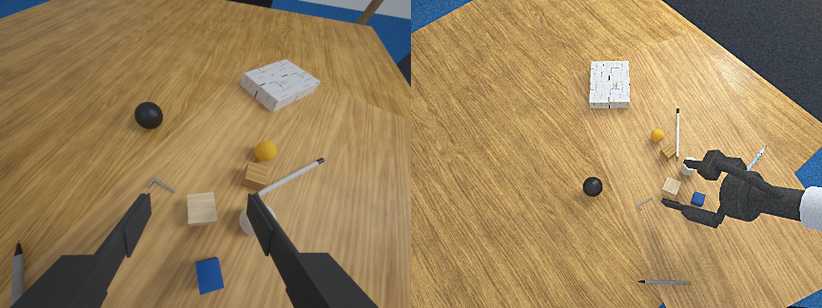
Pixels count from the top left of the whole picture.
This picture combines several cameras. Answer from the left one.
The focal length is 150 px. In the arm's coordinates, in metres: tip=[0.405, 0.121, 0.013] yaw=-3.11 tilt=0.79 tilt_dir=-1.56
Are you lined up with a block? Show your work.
Block: at (201, 209)
Spot straight below the gripper: (199, 210)
Error right in the picture ≈ 0.003 m
Error up in the picture ≈ 0.001 m
Picture right, in the arm's axes = (cos(yaw), sin(yaw)) = (cos(-3.11), sin(-3.11)) = (-1.000, -0.032)
Picture up, in the arm's axes = (-sin(yaw), cos(yaw)) = (0.032, -1.000)
Move = error right * picture right + error up * picture up = 0.003 * (-1.000, -0.032) + 0.001 * (0.032, -1.000) = (-0.003, -0.001) m
Target = tip + move = (0.405, 0.121) + (-0.003, -0.001) = (0.402, 0.120) m
Distance to move = sqrt((-0.003)^2 + (-0.001)^2) = 0.003 m
Lined up (within 0.02 m)? 0.003 < 0.02, so yes
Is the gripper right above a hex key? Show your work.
Hex key: at (161, 184)
Spot straight below the gripper: (199, 210)
Error right in the picture ≈ -0.050 m
Error up in the picture ≈ 0.038 m
Picture right, in the arm's axes = (cos(yaw), sin(yaw)) = (cos(-3.11), sin(-3.11)) = (-1.000, -0.032)
Picture up, in the arm's axes = (-sin(yaw), cos(yaw)) = (0.032, -1.000)
Move = error right * picture right + error up * picture up = -0.050 * (-1.000, -0.032) + 0.038 * (0.032, -1.000) = (0.051, -0.036) m
Target = tip + move = (0.405, 0.121) + (0.051, -0.036) = (0.456, 0.085) m
Distance to move = sqrt(0.051^2 + (-0.036)^2) = 0.062 m
Lined up (within 0.02 m)? 0.062 >= 0.02, so no
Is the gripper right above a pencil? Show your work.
Pencil: at (290, 177)
Spot straight below the gripper: (199, 210)
Error right in the picture ≈ 0.129 m
Error up in the picture ≈ 0.049 m
Picture right, in the arm's axes = (cos(yaw), sin(yaw)) = (cos(-3.11), sin(-3.11)) = (-1.000, -0.032)
Picture up, in the arm's axes = (-sin(yaw), cos(yaw)) = (0.032, -1.000)
Move = error right * picture right + error up * picture up = 0.129 * (-1.000, -0.032) + 0.049 * (0.032, -1.000) = (-0.127, -0.053) m
Target = tip + move = (0.405, 0.121) + (-0.127, -0.053) = (0.278, 0.068) m
Distance to move = sqrt((-0.127)^2 + (-0.053)^2) = 0.138 m
Lined up (within 0.02 m)? 0.138 >= 0.02, so no
